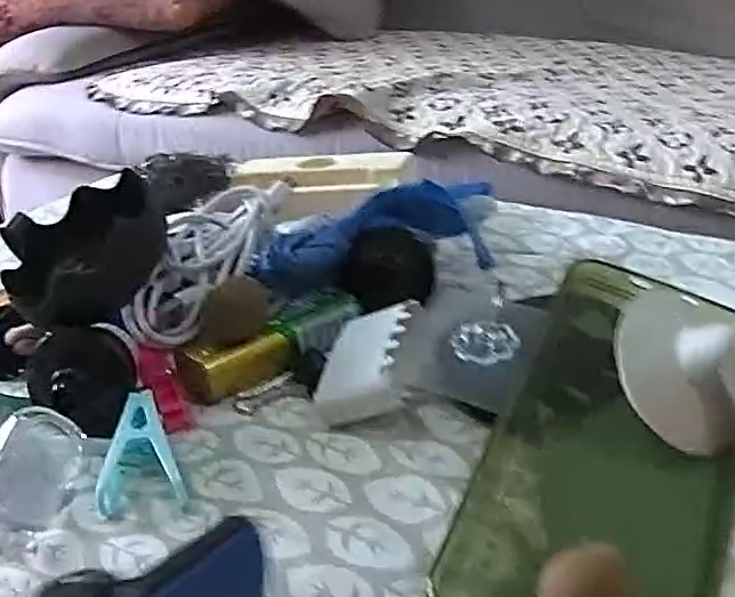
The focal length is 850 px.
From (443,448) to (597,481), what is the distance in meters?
0.056

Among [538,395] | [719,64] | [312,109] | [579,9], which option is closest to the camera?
[538,395]

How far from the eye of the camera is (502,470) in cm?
22.4

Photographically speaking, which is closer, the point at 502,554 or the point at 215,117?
the point at 502,554

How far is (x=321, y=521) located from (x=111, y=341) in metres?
0.098

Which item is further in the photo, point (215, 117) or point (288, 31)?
point (288, 31)

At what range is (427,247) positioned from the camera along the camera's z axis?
33.9cm

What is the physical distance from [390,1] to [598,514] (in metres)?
1.443

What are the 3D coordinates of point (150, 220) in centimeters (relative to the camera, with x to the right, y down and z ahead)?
(-7.6, -2.7, 28.8)

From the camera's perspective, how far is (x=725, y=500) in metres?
0.214

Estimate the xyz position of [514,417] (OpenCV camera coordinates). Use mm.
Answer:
(42, 34, 239)

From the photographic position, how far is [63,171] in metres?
1.154

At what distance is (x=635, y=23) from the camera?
130.7cm

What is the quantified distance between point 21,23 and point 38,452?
1.189 m

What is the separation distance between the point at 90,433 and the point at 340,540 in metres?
0.098

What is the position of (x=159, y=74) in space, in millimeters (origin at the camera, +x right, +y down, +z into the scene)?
(-286, -297, 1094)

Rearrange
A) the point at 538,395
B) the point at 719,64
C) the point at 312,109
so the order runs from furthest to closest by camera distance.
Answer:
the point at 719,64 → the point at 312,109 → the point at 538,395

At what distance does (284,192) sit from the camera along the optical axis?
0.338 meters

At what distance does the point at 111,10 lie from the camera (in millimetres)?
1206

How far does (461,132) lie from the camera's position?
32.09 inches

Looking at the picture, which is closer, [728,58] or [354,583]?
[354,583]

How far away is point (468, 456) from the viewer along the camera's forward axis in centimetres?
25.6

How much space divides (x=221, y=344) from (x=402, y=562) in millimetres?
115
